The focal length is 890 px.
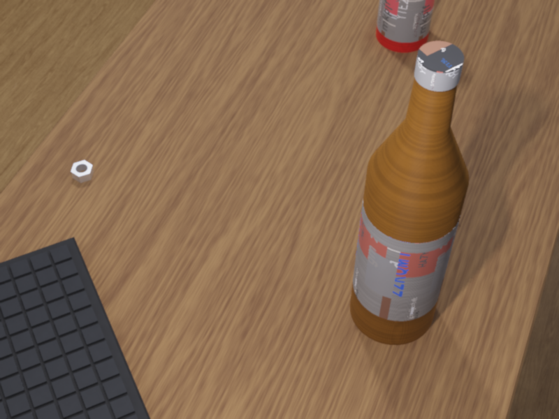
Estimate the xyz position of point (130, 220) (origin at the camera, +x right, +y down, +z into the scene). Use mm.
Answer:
(-146, 11, 873)

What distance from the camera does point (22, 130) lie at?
2106 millimetres

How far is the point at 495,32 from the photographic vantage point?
41.53 inches

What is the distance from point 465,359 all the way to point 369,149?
25.8 centimetres

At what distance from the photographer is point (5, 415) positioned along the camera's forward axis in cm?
72.4

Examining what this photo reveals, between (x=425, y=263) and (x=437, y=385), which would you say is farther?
(x=437, y=385)

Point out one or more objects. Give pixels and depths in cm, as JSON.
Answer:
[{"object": "nut", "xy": [80, 167], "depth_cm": 90.9}, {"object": "bottle", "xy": [411, 207], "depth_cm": 64.2}]

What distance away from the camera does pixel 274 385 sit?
76.1cm

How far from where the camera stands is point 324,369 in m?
0.771

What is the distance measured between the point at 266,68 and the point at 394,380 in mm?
409

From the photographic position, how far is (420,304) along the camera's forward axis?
742 millimetres

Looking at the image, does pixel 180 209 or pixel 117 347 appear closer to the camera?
pixel 117 347

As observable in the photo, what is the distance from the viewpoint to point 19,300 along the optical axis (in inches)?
31.37

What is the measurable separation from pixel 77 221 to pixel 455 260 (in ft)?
1.202

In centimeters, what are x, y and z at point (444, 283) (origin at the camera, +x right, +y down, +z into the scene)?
(15.3, 6.9, 82.9)

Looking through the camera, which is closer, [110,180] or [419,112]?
[419,112]

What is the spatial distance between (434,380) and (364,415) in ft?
0.230

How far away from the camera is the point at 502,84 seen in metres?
0.998
